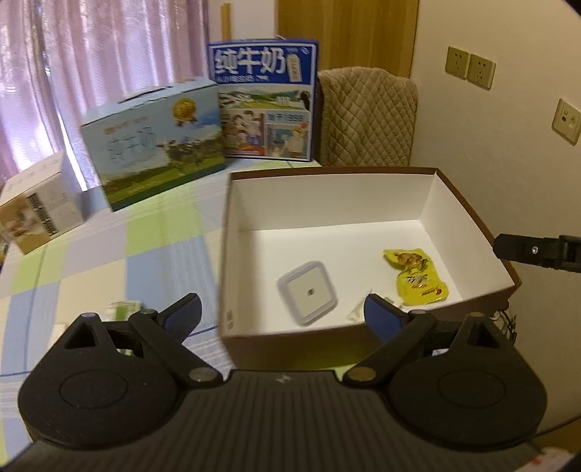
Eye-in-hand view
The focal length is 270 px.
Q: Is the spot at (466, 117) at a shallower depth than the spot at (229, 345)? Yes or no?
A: no
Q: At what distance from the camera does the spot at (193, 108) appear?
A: Estimated at 18 inches.
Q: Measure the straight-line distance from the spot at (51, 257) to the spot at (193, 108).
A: Estimated: 16 inches.
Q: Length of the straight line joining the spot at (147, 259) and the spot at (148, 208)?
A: Best guess: 6 inches.
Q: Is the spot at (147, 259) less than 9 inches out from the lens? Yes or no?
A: no
